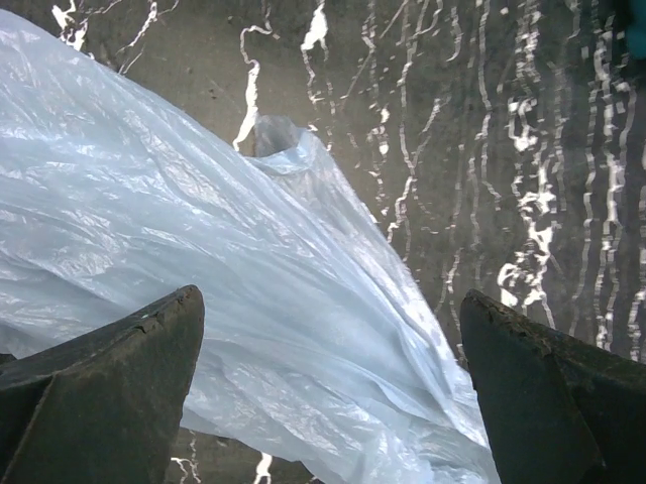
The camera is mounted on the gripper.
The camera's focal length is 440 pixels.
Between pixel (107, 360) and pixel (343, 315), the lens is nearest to pixel (107, 360).
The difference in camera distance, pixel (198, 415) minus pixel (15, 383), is 158 mm.
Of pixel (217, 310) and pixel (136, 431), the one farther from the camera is pixel (217, 310).
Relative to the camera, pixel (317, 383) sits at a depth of 245 mm.
